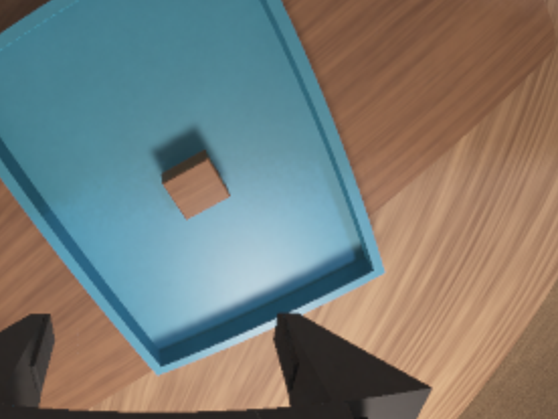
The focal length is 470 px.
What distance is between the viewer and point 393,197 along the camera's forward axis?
304 millimetres

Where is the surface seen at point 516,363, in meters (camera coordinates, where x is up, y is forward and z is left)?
(-0.570, 1.592, -0.932)

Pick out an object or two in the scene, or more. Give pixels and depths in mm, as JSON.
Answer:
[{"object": "block", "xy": [195, 185], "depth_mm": 246}, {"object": "tray", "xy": [150, 112], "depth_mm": 235}]

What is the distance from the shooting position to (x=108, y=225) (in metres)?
0.259

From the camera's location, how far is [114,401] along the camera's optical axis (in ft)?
1.103

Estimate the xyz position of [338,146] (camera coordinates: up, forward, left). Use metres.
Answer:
(0.034, 0.255, -0.033)

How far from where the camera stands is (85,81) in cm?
21.8

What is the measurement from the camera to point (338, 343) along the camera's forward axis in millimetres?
132

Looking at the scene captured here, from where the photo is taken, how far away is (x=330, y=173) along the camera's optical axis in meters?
0.280

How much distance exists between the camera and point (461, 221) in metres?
0.332

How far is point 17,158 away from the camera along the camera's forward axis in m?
0.226
